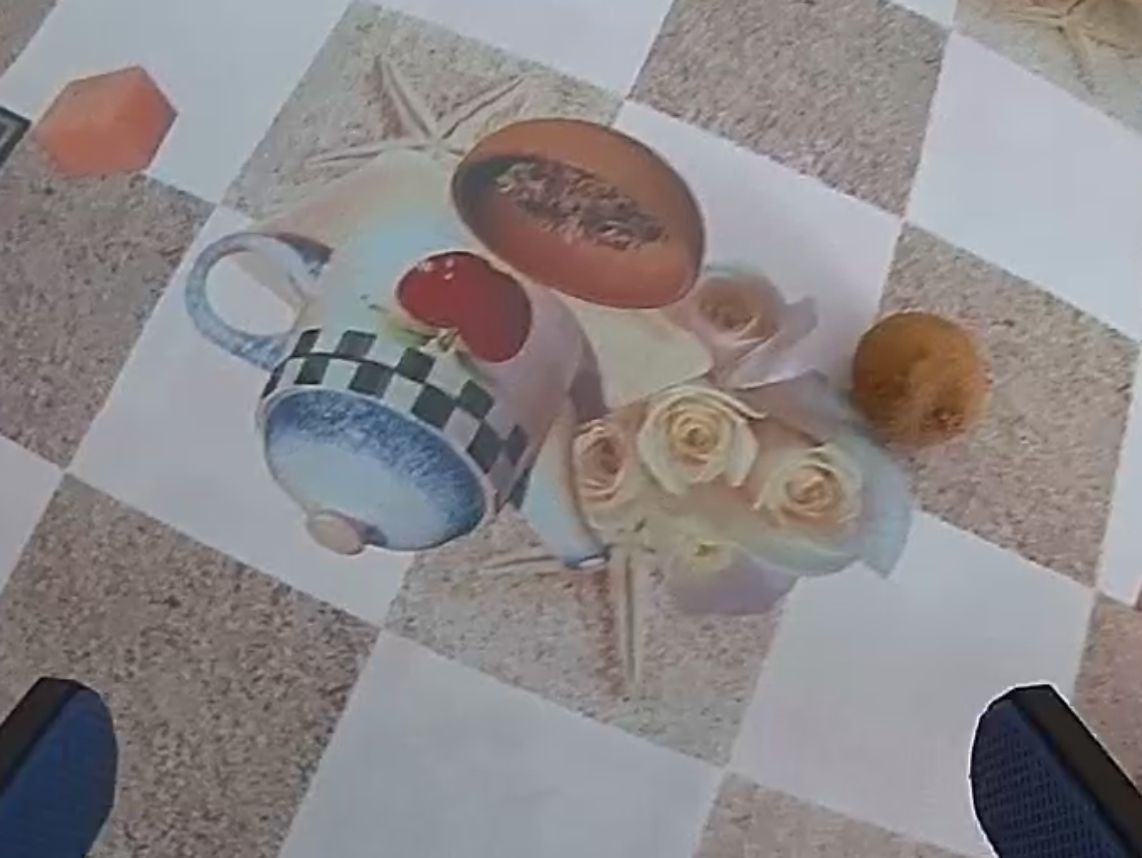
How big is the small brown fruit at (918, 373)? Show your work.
True size ≈ 2.5 cm
Edge pixels: (918, 312), (918, 445)
Apparent size = 445 - 312 = 133 px
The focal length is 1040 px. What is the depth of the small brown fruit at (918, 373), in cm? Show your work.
Depth = focal length × true size / apparent size = 1040 × 2.5 / 133 = 19.5 cm
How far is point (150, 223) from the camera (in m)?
0.198
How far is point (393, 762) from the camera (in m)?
0.168
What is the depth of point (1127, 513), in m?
0.200
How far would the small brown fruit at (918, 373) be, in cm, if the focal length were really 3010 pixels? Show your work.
Depth = focal length × true size / apparent size = 3010 × 2.5 / 133 = 56.6 cm
